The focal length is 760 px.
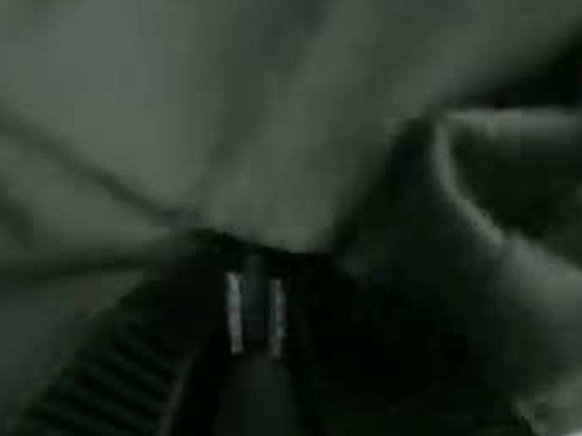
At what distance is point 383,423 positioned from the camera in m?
0.091

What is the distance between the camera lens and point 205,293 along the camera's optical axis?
4.53 inches

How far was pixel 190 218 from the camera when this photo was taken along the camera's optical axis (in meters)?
0.138

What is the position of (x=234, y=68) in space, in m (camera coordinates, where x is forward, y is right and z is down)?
(0.136, -0.010, -0.027)

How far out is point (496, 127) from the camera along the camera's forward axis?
12.8 centimetres

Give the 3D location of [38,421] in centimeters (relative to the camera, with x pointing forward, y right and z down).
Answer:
(9.1, -2.9, 2.3)

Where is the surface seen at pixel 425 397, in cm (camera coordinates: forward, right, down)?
(9.5, 1.6, 2.2)

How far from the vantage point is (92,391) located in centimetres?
9.6

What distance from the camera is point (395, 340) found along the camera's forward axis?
10.5 cm

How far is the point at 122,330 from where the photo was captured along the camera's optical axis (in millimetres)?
106

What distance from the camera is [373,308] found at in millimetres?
112

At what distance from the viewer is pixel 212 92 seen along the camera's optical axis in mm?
137
